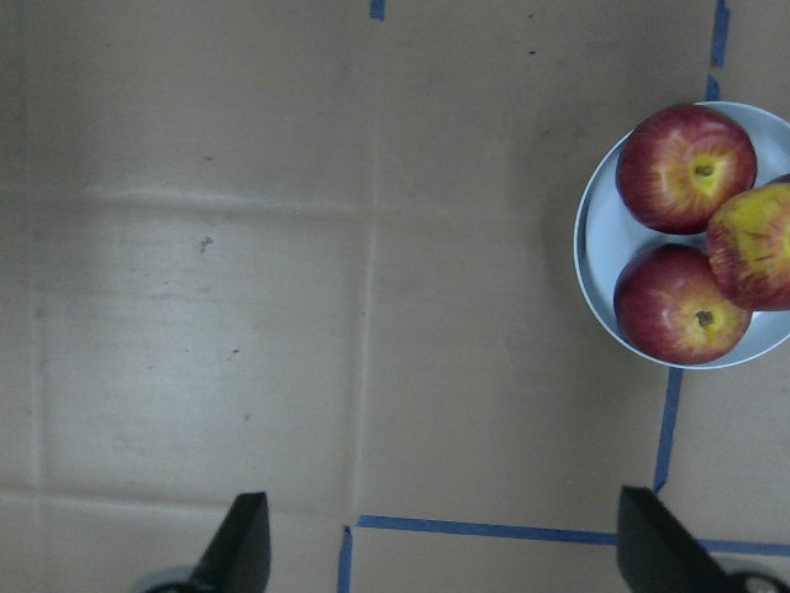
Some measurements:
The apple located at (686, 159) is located ten inches from the end effector's fingertips.
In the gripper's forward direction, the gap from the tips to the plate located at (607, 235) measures ten inches.
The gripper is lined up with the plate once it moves five inches right and three inches up.
